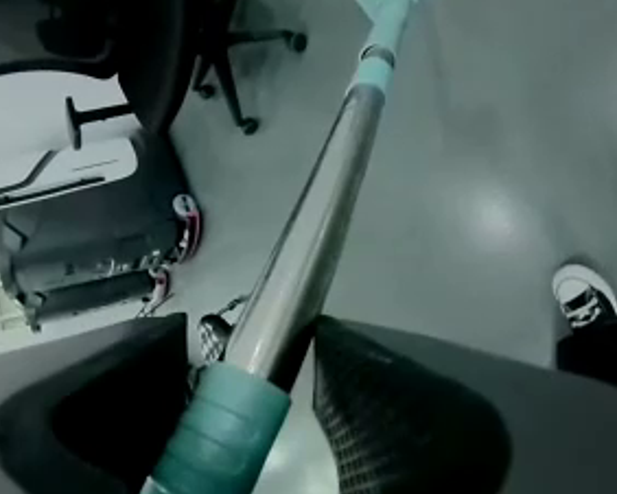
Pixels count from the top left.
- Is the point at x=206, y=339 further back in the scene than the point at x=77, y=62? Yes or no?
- Yes
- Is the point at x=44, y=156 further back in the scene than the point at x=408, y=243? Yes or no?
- Yes
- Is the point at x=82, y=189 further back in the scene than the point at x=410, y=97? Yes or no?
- Yes
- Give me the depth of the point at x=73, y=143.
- 767 millimetres
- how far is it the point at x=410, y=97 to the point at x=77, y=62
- 1085 millimetres
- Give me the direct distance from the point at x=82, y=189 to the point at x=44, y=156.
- 275 millimetres
